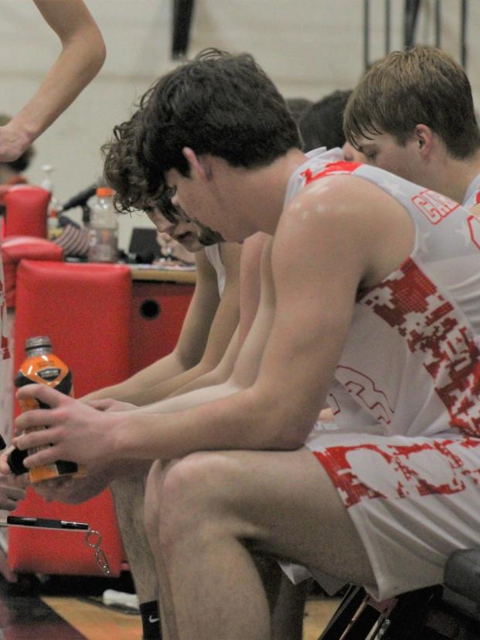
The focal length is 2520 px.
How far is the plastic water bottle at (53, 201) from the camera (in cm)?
977.3
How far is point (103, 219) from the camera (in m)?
7.852
